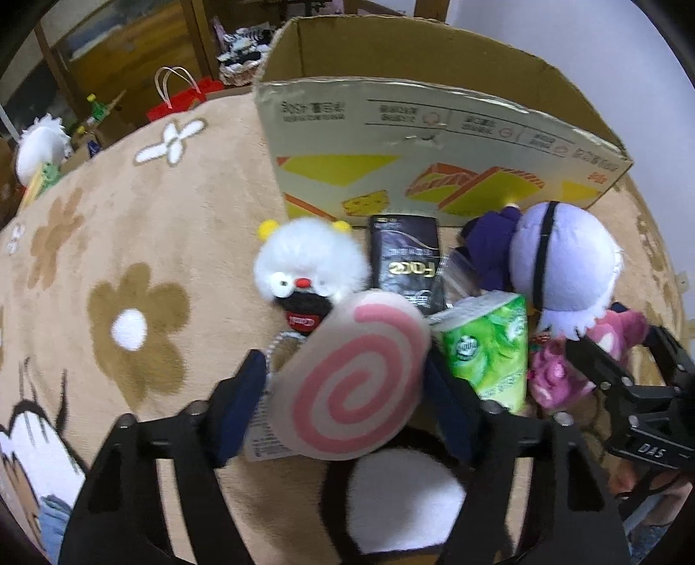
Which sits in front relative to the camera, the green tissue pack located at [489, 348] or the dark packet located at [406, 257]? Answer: The green tissue pack.
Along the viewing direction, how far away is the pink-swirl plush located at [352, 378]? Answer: It's 10 centimetres away.
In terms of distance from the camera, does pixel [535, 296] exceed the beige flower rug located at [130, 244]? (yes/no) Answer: no
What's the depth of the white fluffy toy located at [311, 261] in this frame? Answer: Roughly 13 centimetres from the viewpoint.
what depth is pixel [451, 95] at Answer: Roughly 8 centimetres from the viewpoint.
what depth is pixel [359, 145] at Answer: 11 centimetres or so.
